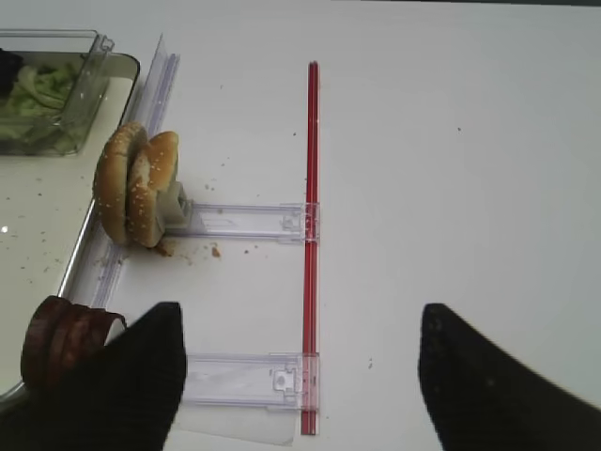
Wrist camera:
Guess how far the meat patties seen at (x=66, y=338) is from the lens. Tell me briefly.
Around 27.8 cm.
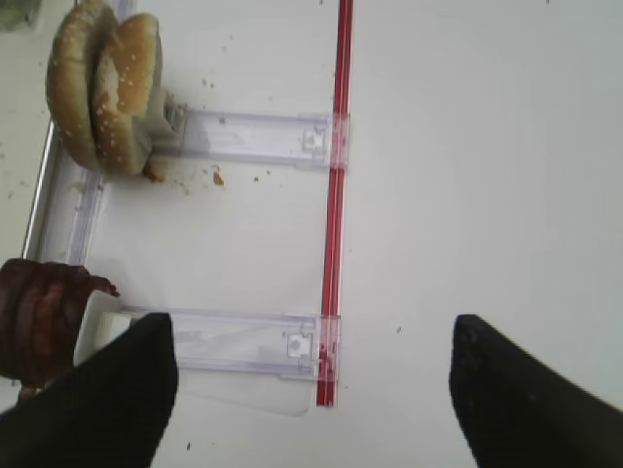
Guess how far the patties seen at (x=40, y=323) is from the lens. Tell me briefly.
Around 23.4 cm.
